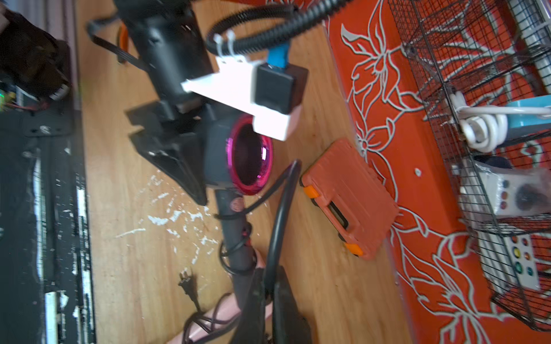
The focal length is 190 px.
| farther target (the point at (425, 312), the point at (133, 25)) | point at (425, 312) |
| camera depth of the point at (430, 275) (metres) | 0.504 |
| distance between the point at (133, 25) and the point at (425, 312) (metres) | 0.799 |
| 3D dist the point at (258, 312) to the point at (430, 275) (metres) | 0.647 |
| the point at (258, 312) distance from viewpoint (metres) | 0.067 |
